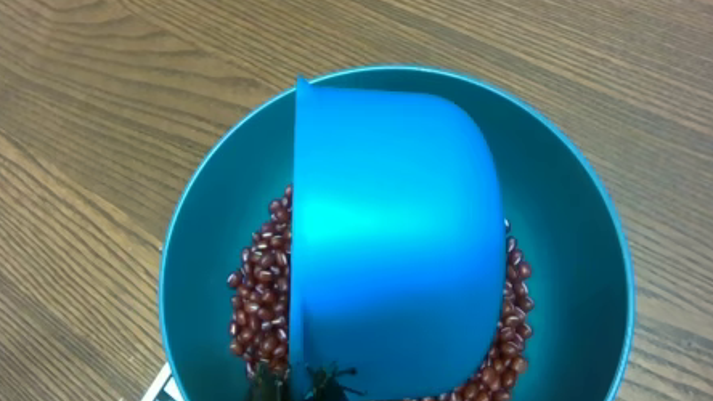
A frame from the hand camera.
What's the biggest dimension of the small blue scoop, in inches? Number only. 2.9
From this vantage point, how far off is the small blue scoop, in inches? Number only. 4.2
